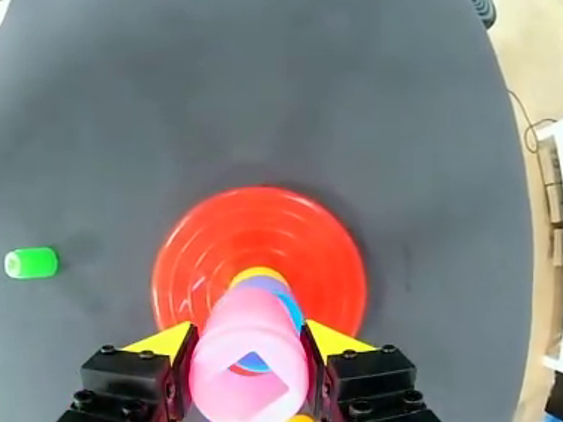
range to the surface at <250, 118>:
0.265 metres.
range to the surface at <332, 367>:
0.078 metres.
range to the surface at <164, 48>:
0.268 metres.
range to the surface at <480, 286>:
0.262 metres.
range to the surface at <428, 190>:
0.268 metres.
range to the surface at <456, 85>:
0.283 metres.
